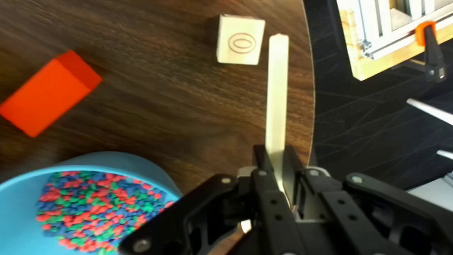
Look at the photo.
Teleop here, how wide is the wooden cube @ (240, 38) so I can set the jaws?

31 millimeters

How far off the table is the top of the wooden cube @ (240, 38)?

30 millimeters

